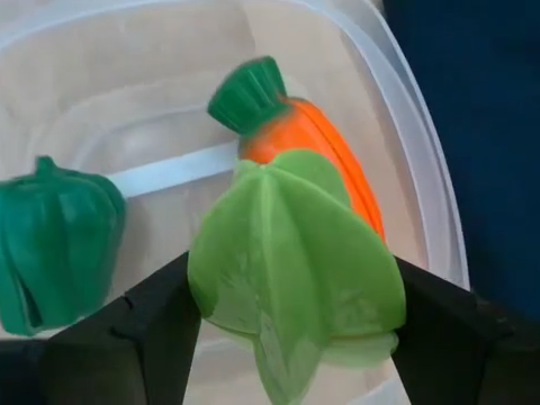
Give me the depth of the spot at (412, 132). Measure in centimeters. A rough figure will do. Number only.
Answer: 17
Which has the larger distance to the camera, the spot at (277, 169) or the spot at (178, 99)?
Answer: spot at (178, 99)
I want to know how far the spot at (164, 124) is from the camera. Measure in centimeters. A rough figure will do. Number only.
Answer: 16
Estimate how far from the lens the spot at (410, 145) is. Measure in centimeters. A rough figure will do. Number only.
Answer: 17
Work out how far the spot at (493, 144) is from the camera's viewpoint. Measure in centimeters. A rough figure will do. Number only.
Answer: 17
How far away from the viewer does the spot at (297, 30) sit? Measure in centimeters. A rough figure will do. Number only.
Answer: 17
need distance the spot at (277, 169) to the spot at (410, 145)
Measure in centimeters. A rough figure will do. Number only.
Answer: 12
